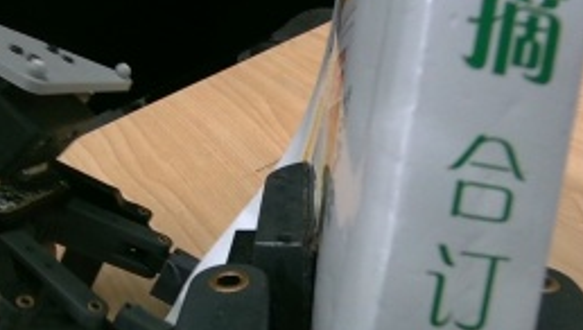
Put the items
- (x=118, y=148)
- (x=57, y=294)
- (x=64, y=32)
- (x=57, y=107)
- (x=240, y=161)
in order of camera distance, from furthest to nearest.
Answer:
(x=64, y=32) > (x=118, y=148) > (x=240, y=161) > (x=57, y=107) > (x=57, y=294)

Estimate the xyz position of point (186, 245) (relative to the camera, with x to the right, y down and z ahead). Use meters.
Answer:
(-0.062, 0.047, 0.292)

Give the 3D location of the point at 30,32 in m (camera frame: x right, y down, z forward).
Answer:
(-0.603, -0.306, 1.159)

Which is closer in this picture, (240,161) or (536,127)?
(536,127)

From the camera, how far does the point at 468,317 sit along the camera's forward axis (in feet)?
0.166

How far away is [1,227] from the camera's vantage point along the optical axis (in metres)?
0.185

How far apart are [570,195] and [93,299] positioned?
0.246m

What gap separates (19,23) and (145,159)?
96.9cm

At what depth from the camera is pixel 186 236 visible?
0.976 feet

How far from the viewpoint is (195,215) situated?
0.310 meters

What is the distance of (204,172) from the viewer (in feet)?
1.127

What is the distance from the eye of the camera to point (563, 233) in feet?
0.812

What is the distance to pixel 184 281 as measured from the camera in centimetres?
21.7

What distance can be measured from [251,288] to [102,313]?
11.8cm

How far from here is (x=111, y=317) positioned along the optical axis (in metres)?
0.258

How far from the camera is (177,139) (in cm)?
38.4

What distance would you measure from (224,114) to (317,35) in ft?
0.471

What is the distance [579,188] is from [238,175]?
20.8cm

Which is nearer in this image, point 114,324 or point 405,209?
point 405,209

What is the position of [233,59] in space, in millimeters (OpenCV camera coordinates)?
(-180, -332, 1564)

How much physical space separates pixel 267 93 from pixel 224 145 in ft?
0.235

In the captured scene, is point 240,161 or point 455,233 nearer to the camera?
point 455,233

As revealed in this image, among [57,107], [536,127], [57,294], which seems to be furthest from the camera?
[57,107]
